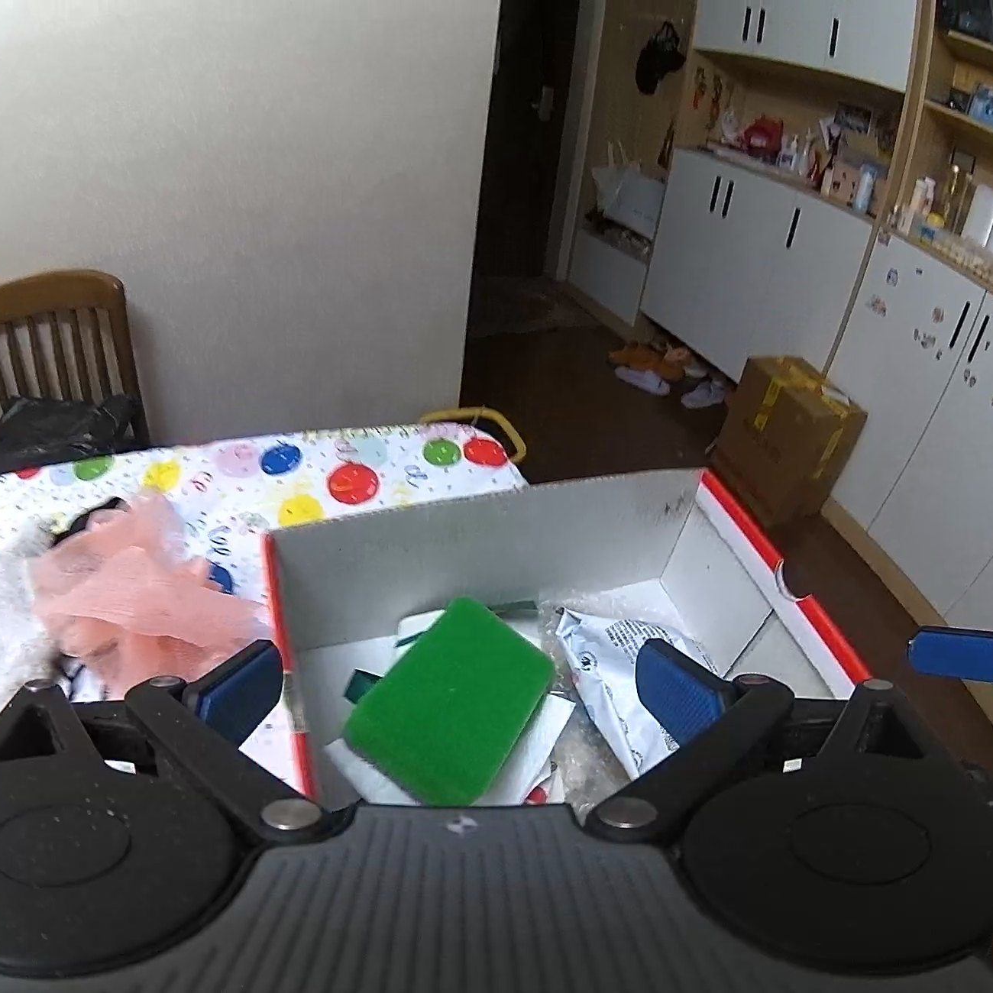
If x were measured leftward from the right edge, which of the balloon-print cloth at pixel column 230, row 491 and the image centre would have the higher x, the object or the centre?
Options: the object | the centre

the object

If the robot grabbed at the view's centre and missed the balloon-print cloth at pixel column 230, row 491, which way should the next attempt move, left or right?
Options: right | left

left

